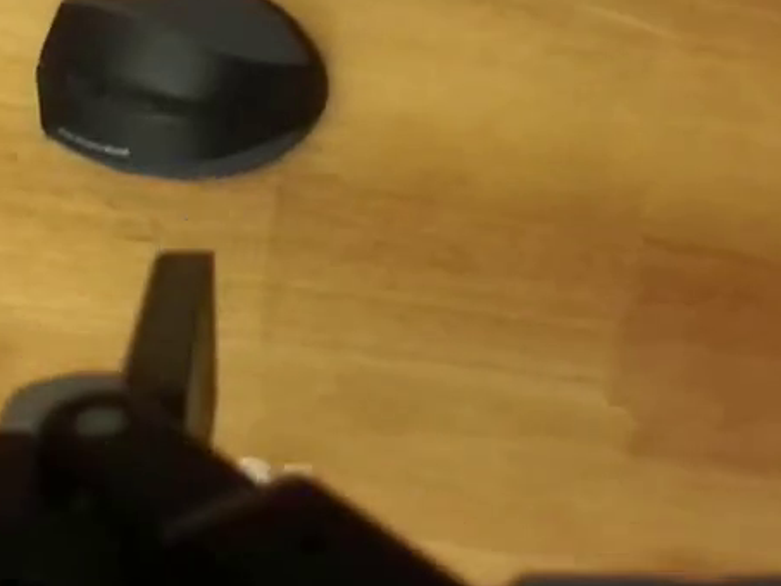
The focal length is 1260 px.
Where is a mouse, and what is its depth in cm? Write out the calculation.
Position in the image: (180, 71)
Edges: (39, 92), (326, 77)
Apparent span = √((326 − 39)² + (92 − 77)²) = 287 px
Actual span ≈ 10.1 cm
Distance from the camera = focal length × actual span / apparent span = 1260 × 10.1 / 287 = 44.3 cm
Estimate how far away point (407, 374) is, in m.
0.509
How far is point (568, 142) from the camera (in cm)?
47.9
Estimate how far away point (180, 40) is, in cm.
43.1
